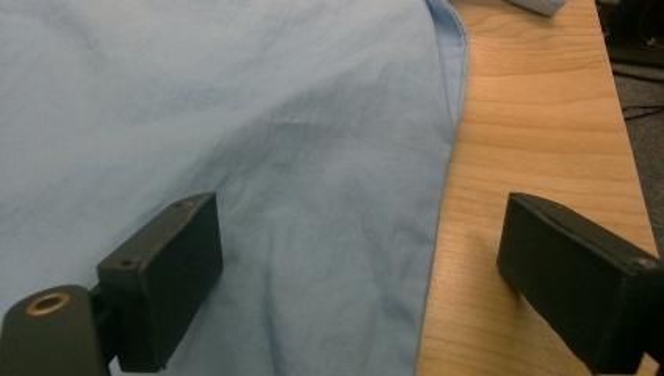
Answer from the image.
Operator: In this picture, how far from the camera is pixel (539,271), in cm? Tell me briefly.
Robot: Its depth is about 7.5 cm.
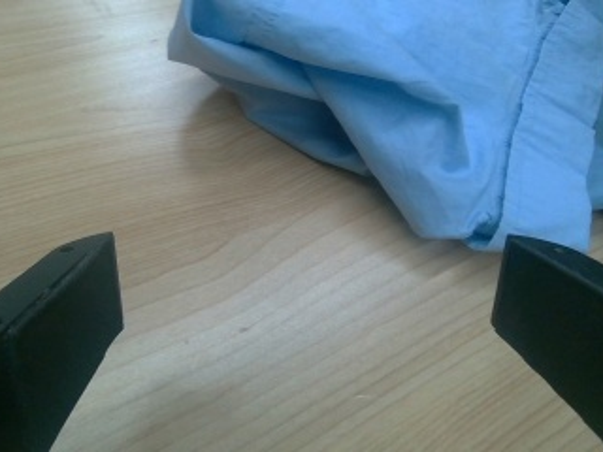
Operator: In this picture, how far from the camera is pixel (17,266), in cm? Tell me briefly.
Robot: Its depth is about 14.0 cm.
